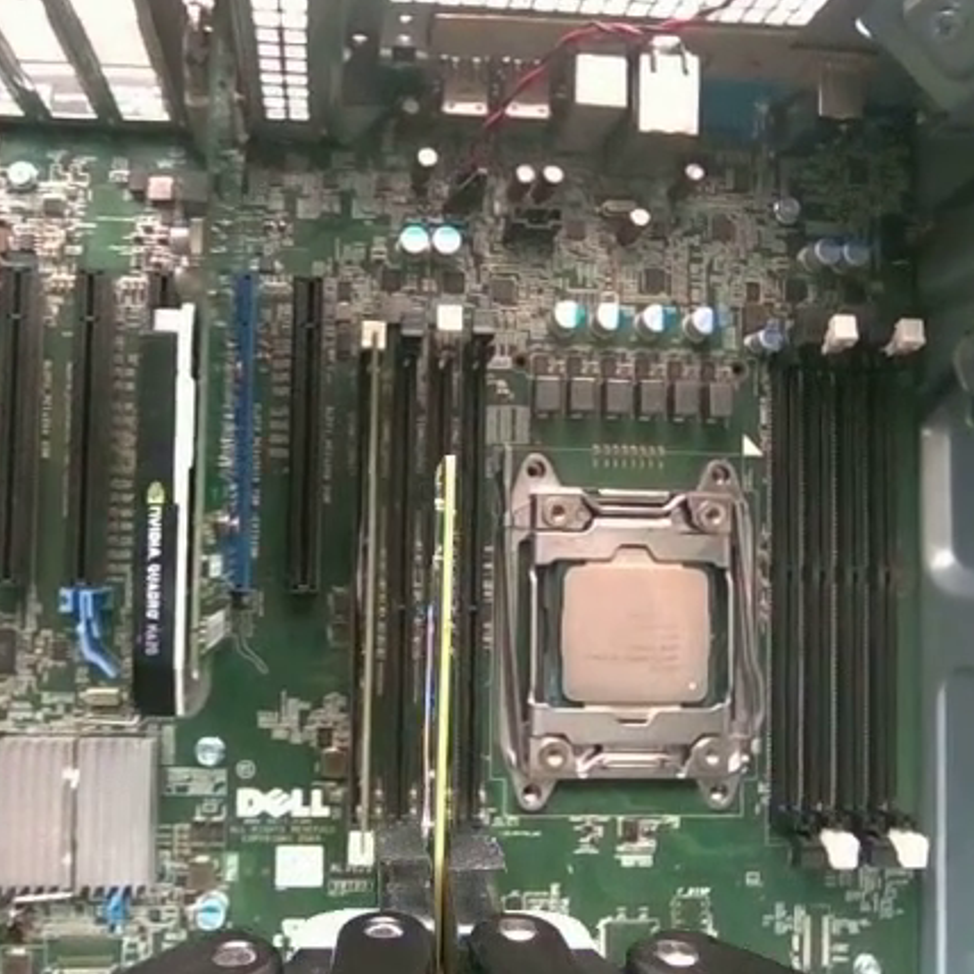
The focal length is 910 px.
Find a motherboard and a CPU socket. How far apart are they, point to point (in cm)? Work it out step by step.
Motherboard: at (322, 499), depth ≈ 26.3 cm
CPU socket: at (631, 679), depth ≈ 25.9 cm
Gap across the image ≈ 10.3 cm
Depth gap = 26.3 - 25.9 = 0.4 cm
Distance = √(gap across the image² + depth gap²) = √(10.3² + 0.4²) = 10.3 cm
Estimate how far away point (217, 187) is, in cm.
19.6
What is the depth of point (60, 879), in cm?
24.6
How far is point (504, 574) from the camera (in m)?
0.263
